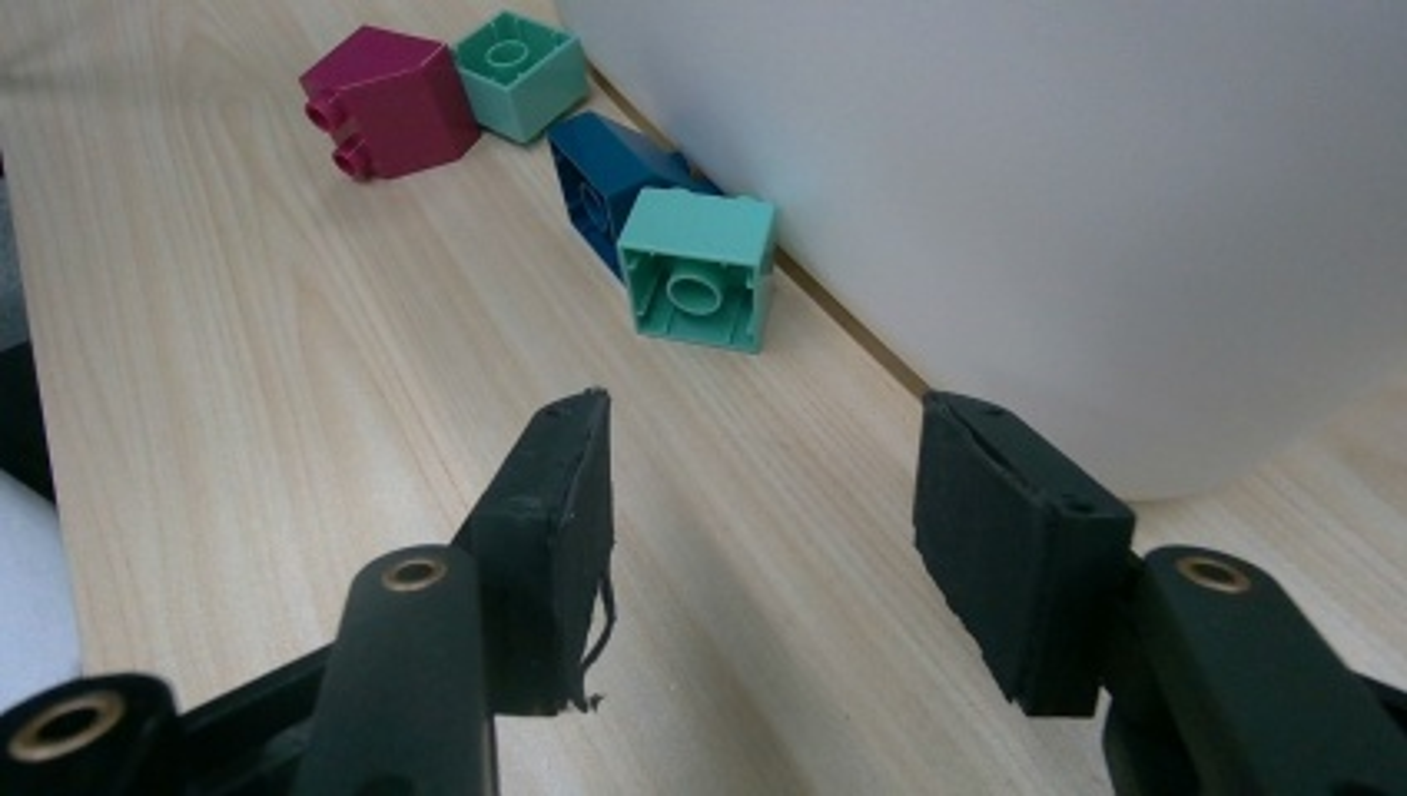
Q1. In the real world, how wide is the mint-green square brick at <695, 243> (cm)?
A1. around 3.4 cm

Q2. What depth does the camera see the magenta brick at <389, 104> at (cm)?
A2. around 20.3 cm

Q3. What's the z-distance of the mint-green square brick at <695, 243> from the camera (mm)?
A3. around 154 mm

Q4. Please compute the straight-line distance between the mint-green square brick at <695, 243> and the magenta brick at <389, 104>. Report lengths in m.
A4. around 0.112 m

